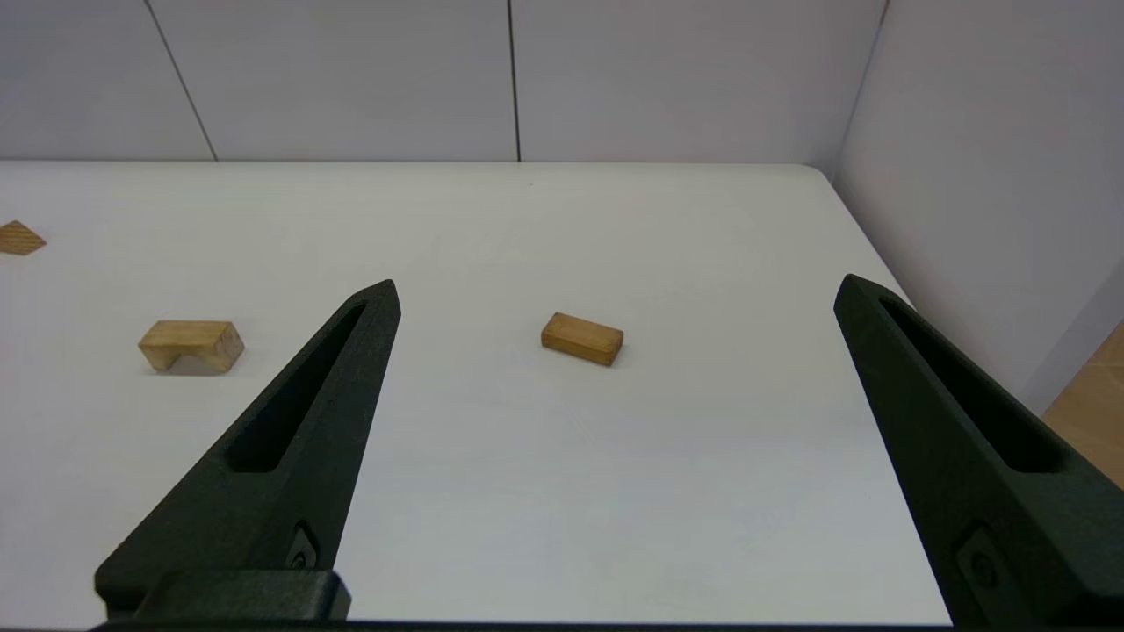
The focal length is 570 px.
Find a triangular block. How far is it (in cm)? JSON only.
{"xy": [19, 238], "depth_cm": 58.2}
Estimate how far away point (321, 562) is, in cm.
8.4
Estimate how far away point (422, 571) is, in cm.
31.2
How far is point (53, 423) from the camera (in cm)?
40.0
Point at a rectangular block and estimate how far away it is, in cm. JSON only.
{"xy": [582, 337], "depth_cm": 43.8}
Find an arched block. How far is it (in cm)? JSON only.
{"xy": [190, 345], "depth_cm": 41.5}
